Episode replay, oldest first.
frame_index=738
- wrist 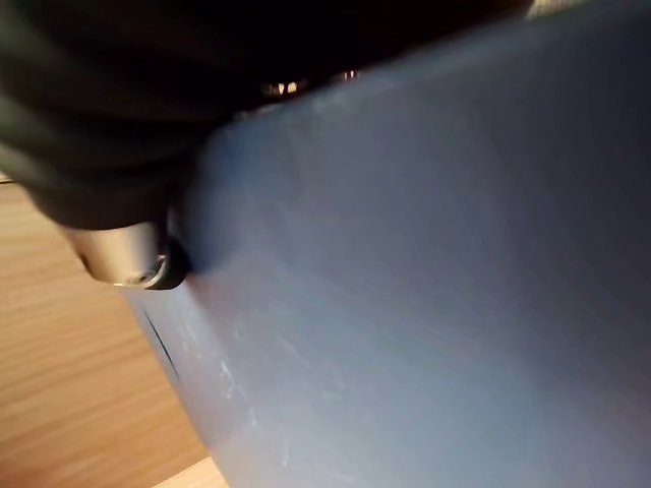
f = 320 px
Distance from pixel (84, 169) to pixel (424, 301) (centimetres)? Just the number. 6.4
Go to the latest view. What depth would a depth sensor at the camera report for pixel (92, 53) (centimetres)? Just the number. 4.4
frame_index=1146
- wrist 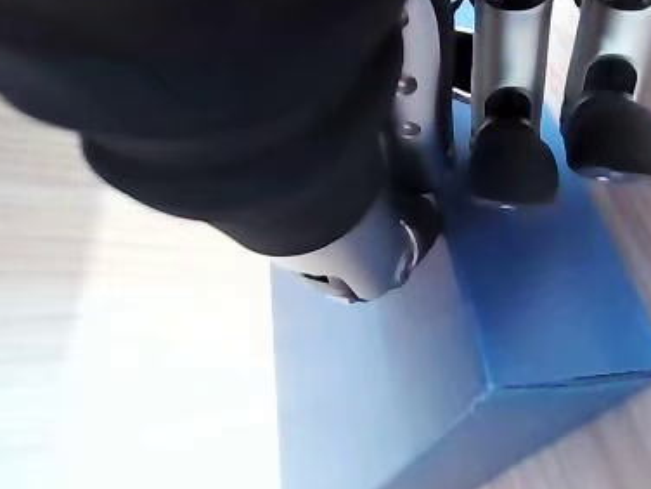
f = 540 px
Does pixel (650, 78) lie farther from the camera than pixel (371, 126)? yes
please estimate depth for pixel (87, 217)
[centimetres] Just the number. 35.3
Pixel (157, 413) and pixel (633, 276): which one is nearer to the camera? pixel (633, 276)
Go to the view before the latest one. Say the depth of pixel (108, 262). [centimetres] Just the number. 8.2
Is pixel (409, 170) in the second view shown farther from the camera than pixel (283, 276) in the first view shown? yes
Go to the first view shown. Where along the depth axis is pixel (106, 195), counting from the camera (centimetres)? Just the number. 6.7
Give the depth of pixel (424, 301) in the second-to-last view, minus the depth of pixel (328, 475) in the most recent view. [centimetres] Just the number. -16.2
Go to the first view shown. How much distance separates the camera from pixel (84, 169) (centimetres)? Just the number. 6.0
